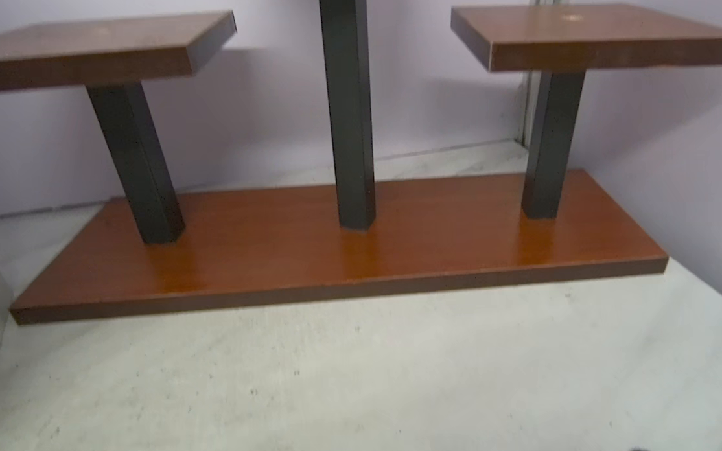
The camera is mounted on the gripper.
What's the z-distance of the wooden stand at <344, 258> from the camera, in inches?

13.3 inches.

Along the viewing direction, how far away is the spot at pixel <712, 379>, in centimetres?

23.5 centimetres.

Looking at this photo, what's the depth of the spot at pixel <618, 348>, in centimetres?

26.1 centimetres.

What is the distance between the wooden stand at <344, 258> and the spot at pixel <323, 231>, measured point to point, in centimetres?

4.4 centimetres.

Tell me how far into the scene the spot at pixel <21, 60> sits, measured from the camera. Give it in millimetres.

240 millimetres.

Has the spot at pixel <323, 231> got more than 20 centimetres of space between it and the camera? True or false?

True.

